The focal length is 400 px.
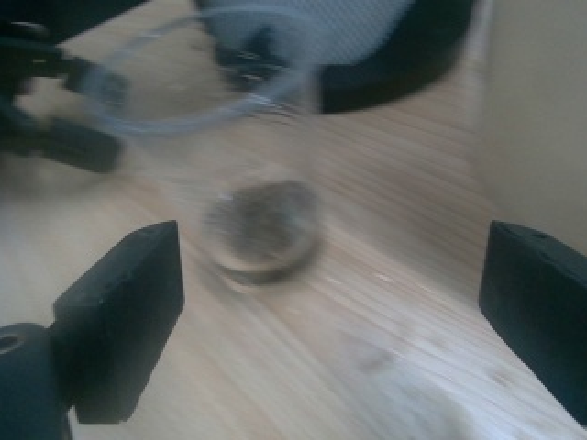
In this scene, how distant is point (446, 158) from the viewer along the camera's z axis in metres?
0.198

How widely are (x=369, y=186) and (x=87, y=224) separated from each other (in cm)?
15.1

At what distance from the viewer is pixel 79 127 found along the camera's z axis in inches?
8.67

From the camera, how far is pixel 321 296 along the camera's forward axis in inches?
6.29

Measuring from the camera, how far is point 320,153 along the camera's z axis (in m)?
0.219

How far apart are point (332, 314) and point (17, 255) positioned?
170 mm

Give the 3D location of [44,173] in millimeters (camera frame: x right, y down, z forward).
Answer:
(-160, -30, 257)

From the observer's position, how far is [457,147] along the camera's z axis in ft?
0.662

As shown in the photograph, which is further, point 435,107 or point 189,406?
point 435,107

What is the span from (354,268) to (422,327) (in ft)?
0.117

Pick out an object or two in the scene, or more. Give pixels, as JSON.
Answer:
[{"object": "cup", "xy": [263, 228]}]

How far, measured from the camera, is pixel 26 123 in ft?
0.671

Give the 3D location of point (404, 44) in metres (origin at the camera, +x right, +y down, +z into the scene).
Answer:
(0.069, -0.109, 0.246)

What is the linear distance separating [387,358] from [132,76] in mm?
132

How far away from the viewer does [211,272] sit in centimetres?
17.8

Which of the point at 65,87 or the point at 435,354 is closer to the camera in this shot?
the point at 435,354

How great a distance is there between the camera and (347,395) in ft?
0.436
